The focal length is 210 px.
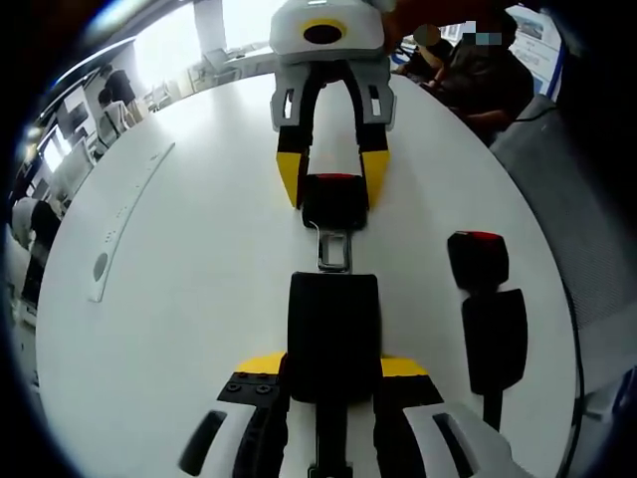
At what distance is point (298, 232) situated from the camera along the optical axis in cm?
17.2

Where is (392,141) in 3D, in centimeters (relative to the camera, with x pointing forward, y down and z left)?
(24.5, -15.0, -8.6)

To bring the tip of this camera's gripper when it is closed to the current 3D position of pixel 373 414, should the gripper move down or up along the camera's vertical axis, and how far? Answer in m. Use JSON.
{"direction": "down", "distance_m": 0.046}

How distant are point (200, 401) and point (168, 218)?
7.32 inches

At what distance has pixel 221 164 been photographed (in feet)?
0.729

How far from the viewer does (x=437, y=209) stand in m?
0.187

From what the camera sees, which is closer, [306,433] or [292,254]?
[306,433]

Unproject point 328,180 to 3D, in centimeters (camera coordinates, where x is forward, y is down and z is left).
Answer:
(16.3, -5.9, 0.0)

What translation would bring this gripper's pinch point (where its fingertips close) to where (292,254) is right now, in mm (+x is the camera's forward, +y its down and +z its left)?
(46, -58, 32)

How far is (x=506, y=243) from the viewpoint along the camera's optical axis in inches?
6.72

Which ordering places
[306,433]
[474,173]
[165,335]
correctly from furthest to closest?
[474,173] → [165,335] → [306,433]

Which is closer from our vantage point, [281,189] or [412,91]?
[281,189]

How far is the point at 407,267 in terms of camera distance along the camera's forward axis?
0.157m

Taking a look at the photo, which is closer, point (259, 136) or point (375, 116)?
point (375, 116)

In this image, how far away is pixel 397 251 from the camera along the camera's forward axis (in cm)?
16.4

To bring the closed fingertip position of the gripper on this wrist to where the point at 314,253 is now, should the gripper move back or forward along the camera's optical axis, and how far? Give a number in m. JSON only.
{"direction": "forward", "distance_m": 0.047}

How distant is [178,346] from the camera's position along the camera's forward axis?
0.403 feet

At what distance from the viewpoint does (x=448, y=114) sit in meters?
0.332

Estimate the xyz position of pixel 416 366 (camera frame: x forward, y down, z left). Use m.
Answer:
(0.083, 0.053, -0.042)

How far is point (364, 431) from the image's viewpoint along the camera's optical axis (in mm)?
100

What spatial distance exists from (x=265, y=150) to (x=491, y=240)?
26.0cm

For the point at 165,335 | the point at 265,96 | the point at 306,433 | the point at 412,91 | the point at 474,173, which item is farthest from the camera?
the point at 412,91

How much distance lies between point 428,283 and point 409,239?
4.1 cm

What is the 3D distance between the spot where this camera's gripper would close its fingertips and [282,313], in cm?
4.7

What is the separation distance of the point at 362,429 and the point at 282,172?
19.7cm

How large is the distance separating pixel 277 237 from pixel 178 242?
0.103 m

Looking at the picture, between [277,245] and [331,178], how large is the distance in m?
0.070
